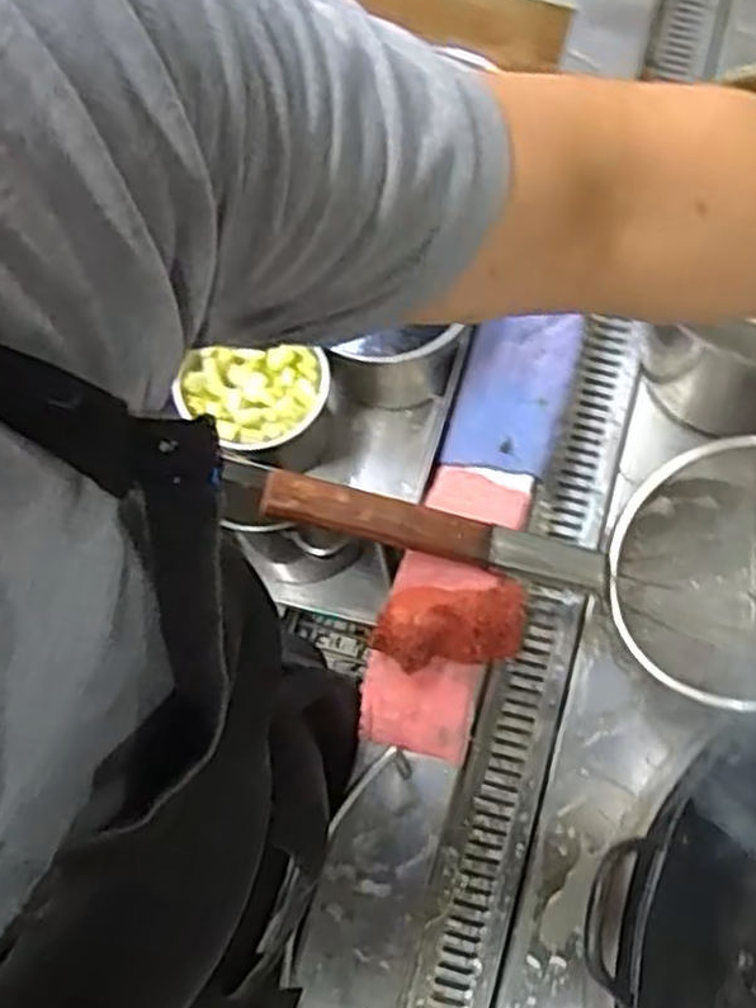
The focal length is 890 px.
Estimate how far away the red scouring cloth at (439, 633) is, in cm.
69.1
